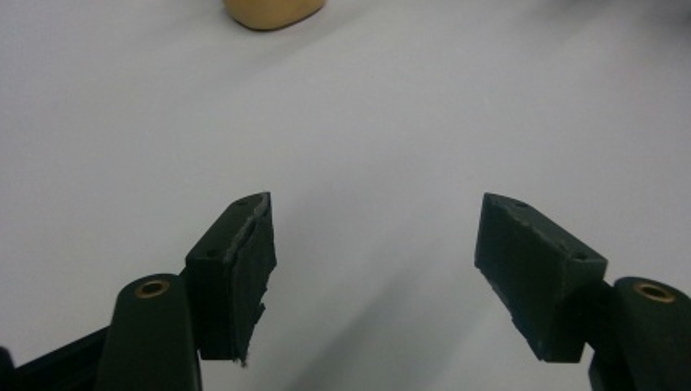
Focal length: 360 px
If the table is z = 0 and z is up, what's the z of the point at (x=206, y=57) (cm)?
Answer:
0.0 cm
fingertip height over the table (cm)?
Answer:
6.2 cm
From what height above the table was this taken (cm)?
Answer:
16.1 cm
